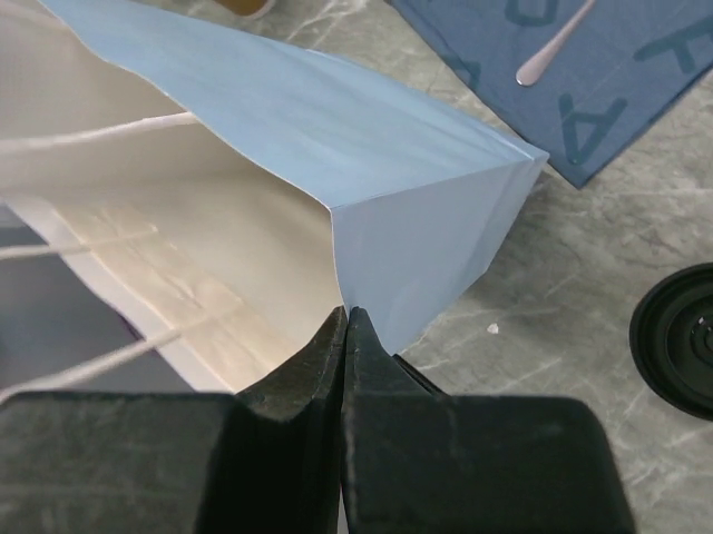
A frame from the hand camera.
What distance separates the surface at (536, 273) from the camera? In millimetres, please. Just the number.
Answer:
364
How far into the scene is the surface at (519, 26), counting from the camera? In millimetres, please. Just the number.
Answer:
369
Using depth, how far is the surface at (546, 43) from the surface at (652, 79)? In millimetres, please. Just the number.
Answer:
86
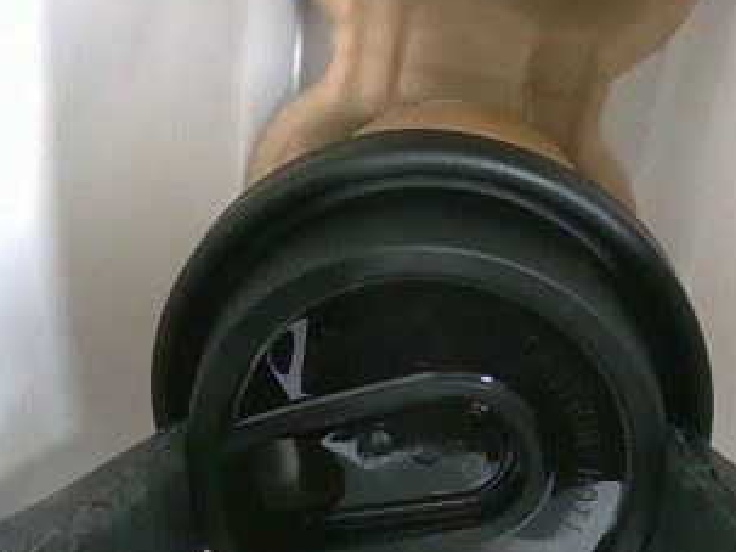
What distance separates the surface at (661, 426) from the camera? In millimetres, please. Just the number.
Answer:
132
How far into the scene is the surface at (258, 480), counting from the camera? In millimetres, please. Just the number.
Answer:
144
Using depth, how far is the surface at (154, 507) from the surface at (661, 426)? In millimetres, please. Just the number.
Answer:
70
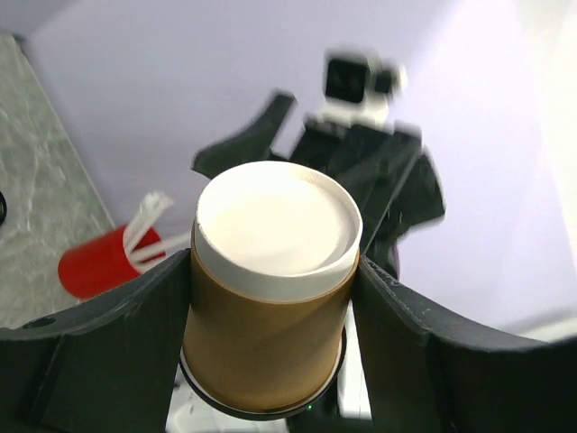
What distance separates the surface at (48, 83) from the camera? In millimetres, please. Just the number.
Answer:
759
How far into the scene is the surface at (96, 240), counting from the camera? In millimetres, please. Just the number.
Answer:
630
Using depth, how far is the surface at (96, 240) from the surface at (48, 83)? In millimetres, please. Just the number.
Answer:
398
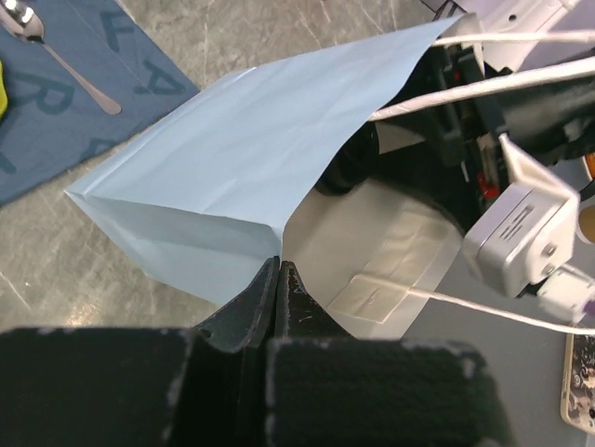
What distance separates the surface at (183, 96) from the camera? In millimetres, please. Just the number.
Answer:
449
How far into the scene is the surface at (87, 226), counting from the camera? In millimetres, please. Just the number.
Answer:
377
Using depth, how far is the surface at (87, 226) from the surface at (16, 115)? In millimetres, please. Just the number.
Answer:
138
